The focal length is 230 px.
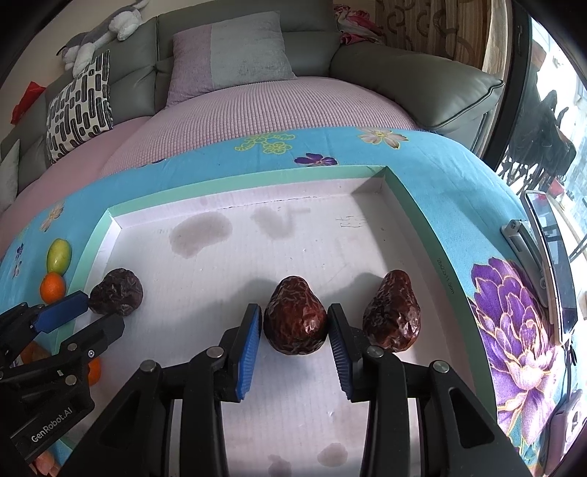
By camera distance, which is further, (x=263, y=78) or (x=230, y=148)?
(x=263, y=78)

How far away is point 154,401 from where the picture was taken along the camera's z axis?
4.8 cm

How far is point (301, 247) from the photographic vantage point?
168 mm

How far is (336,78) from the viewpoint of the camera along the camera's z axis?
0.61 metres

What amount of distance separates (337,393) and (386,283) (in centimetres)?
7.1

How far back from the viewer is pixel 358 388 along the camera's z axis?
6.5 centimetres

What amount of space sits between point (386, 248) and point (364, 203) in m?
0.05

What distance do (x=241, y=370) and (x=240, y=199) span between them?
0.16 m

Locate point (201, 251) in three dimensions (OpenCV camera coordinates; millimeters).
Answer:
(-73, -1, 170)

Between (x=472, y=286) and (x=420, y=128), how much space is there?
1.270 ft

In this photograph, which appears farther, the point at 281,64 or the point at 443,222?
the point at 281,64

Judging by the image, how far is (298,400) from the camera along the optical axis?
10.5cm

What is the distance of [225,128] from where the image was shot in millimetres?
334

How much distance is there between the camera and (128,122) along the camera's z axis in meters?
0.58

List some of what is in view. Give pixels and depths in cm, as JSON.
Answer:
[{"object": "red date", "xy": [295, 320], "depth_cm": 10.3}]

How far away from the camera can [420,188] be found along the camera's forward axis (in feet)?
0.68

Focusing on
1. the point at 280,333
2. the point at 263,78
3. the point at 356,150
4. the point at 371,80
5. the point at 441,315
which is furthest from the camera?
the point at 263,78

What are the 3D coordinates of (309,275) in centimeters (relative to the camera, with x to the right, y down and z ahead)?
(1.2, 1.5, 15.3)
